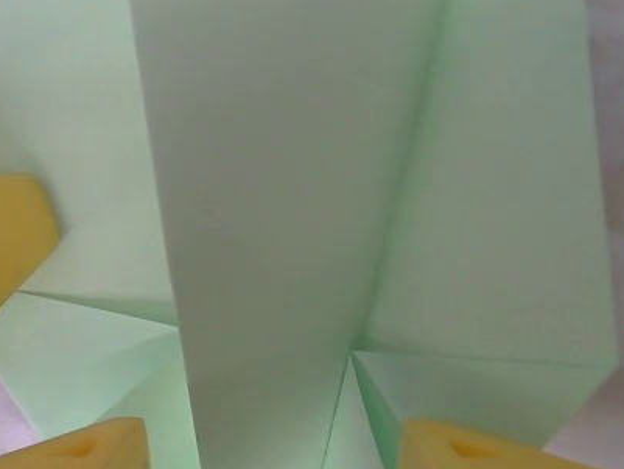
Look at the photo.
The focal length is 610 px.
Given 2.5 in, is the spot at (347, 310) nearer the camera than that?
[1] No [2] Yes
[1] No
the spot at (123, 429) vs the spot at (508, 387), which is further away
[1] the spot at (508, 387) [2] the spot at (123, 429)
[1] the spot at (508, 387)
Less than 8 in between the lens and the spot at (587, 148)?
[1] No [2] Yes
[2] Yes
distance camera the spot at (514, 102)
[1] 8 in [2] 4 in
[2] 4 in
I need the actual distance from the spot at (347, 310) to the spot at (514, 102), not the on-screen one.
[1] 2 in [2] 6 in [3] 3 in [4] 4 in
[1] 2 in
